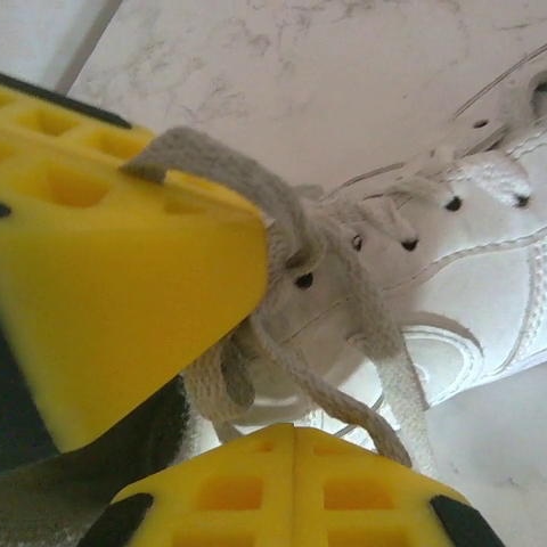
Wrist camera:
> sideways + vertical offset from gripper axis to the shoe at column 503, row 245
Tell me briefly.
Move the gripper 1.8 in right and 1.5 in up.
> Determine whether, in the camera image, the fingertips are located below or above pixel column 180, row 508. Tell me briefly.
In the camera image, the fingertips are above pixel column 180, row 508.
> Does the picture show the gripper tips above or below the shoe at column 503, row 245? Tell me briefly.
The gripper tips appear below the shoe at column 503, row 245 in the picture.
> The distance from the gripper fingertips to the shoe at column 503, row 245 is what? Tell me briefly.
Roughly 2.5 in.
